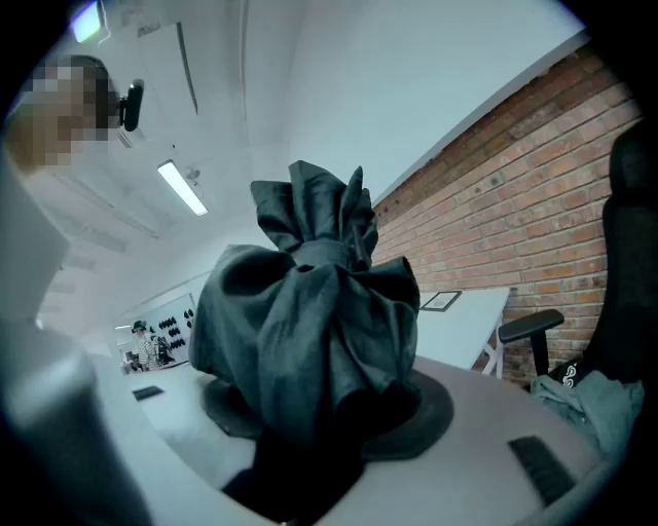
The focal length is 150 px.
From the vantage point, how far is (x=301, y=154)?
1424 mm

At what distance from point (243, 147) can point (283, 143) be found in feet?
1.812

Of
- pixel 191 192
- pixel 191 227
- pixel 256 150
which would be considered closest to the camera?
pixel 191 192

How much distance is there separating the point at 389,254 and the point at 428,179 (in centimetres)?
59.9

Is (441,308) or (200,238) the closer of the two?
(441,308)

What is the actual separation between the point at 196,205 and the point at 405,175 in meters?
2.651

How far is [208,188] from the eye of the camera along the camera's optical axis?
2.025m

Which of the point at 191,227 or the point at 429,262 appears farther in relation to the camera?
the point at 191,227

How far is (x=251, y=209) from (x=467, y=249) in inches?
140.34

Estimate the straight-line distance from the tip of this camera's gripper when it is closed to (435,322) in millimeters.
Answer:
689

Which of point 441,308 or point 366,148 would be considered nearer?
point 441,308

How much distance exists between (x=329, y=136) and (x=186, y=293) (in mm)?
3502

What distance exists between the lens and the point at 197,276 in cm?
247.4

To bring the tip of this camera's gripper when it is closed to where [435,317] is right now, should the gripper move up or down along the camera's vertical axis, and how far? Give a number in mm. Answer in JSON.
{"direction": "down", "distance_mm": 175}

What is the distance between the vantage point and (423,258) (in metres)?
0.871

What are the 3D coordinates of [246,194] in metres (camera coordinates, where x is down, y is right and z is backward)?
(-1.424, -1.623, -2.662)

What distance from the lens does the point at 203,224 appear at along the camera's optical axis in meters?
2.616

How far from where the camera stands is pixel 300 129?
4.028 feet

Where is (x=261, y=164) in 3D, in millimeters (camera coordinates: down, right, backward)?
(-1613, -1064, -2069)

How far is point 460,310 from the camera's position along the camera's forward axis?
0.548 meters

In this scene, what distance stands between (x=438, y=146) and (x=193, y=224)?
3863 millimetres

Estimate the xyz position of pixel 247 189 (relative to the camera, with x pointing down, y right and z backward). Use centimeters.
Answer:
(-145.8, -153.3, -252.8)

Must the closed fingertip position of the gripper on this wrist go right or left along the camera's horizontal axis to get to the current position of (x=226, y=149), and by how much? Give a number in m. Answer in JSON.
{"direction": "left", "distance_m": 1.350}

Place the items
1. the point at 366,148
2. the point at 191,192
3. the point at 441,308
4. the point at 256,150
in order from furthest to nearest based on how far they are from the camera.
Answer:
the point at 256,150, the point at 191,192, the point at 366,148, the point at 441,308

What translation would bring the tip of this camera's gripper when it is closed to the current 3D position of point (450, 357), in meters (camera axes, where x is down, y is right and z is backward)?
(0.222, 0.379, -0.262)

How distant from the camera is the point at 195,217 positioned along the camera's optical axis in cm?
254.8

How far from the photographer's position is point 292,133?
139.2 cm
